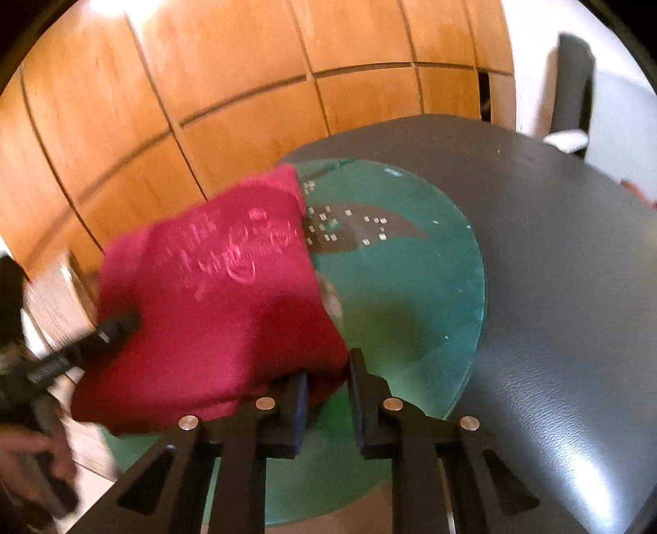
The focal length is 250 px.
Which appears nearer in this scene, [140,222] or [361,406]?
[361,406]

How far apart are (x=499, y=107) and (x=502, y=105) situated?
0.023 meters

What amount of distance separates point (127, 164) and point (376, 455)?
0.793m

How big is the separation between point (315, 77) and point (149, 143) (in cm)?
49.4

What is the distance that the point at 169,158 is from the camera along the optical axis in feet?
1.714

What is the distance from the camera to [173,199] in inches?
23.78

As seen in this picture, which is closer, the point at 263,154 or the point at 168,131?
the point at 168,131

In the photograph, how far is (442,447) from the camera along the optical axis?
5.9cm

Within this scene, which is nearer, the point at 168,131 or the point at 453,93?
the point at 168,131

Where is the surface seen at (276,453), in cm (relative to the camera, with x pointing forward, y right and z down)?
(6.3, -1.5, 5.0)

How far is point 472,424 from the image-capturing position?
6.2 centimetres

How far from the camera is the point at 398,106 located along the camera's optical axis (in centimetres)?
68.1

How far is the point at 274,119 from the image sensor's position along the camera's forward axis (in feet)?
1.906

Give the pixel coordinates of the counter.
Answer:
(554, 288)

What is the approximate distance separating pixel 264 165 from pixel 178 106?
1.044 feet

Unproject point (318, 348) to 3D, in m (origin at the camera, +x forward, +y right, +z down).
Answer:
(0.101, -0.004, 0.024)

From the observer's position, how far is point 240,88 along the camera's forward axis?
478mm

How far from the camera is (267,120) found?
57.4cm
